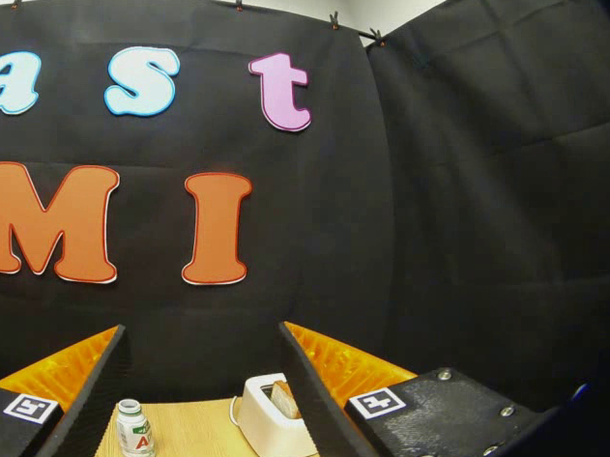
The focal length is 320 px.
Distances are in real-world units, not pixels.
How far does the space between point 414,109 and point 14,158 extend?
1.252 meters

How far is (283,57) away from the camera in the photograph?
35.11 inches

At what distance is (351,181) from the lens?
0.969 metres

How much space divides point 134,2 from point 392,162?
108.9cm

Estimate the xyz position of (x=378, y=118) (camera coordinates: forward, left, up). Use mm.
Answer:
(1096, -304, 448)

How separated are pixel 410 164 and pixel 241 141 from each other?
593 millimetres

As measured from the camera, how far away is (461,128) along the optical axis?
0.855m

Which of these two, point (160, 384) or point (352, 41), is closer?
point (160, 384)

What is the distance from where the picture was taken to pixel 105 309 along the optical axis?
60.0 centimetres

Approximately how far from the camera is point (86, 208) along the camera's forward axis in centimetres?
57.2

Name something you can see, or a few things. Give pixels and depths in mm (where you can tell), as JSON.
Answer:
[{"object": "small bottle", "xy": [135, 430]}, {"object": "white toaster", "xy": [272, 415], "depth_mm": 420}]

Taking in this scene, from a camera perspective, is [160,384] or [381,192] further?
[381,192]

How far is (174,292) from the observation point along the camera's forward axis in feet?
2.229

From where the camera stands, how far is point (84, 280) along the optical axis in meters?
0.571

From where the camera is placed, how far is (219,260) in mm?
736

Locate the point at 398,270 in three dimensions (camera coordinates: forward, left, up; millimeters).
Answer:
(1006, -321, -159)

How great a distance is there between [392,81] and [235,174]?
80.6 cm

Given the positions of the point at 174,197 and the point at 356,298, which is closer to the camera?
the point at 174,197
